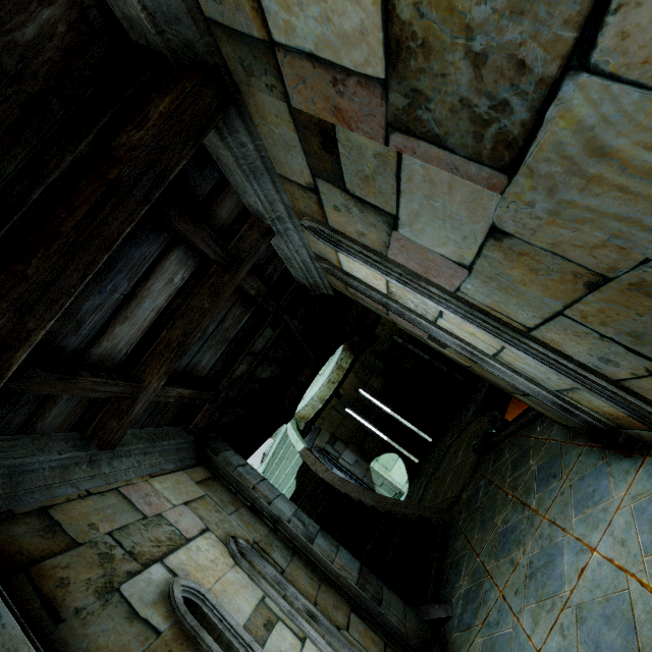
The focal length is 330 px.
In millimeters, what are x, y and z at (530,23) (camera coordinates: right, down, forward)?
(574, -849, 917)

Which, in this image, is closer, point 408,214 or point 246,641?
point 408,214

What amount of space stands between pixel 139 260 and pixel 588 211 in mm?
3040

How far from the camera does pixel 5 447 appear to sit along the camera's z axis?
2551mm

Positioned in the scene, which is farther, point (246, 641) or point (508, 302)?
point (246, 641)

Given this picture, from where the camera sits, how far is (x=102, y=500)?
2.95 meters

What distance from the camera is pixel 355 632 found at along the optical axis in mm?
3533

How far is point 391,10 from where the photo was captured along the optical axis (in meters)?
1.11

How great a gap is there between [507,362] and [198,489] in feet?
12.8

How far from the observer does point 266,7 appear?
140 centimetres

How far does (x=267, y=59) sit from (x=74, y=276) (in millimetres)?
1607

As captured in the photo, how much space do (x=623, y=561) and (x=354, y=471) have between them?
11.2 meters

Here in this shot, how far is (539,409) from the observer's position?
4082 millimetres

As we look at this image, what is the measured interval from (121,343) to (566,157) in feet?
11.6

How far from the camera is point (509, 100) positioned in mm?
1123

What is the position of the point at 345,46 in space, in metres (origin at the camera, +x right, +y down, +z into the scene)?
(0.08, -1.14, 1.33)

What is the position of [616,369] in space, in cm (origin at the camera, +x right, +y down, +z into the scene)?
(194, 29, 217)

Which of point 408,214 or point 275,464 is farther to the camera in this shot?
point 275,464

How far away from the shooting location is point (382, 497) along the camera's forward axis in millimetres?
7078

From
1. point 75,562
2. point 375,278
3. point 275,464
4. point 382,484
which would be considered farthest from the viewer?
point 382,484

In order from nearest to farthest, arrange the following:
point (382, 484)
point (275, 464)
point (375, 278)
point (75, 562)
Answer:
point (75, 562), point (375, 278), point (275, 464), point (382, 484)

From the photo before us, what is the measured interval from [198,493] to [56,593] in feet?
6.47

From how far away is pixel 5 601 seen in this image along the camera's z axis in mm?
1832
